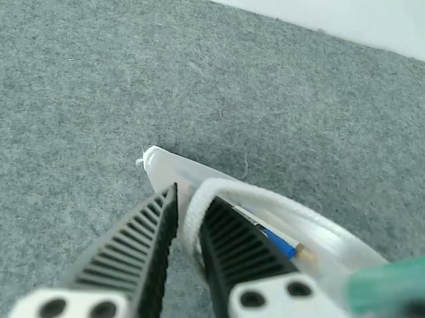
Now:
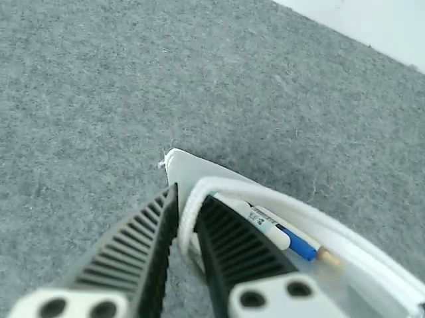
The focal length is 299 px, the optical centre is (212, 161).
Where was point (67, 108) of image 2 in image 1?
out of view
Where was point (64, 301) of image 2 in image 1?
on the gripper
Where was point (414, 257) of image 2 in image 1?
[349, 213]
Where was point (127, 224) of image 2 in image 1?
on the gripper
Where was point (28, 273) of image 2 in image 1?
out of view
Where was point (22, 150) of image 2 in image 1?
out of view
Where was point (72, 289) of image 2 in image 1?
on the gripper
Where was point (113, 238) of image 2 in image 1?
on the gripper
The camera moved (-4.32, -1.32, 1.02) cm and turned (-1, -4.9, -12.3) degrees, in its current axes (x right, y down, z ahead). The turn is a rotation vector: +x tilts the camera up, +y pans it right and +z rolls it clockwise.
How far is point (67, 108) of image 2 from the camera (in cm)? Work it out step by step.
Same point in image 1: out of view, so can't triangulate
Depth ~ 28.7 cm
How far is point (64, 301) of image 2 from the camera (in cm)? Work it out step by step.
Same point in image 1: it moves with the camera, so can't triangulate
Depth ~ 7.1 cm
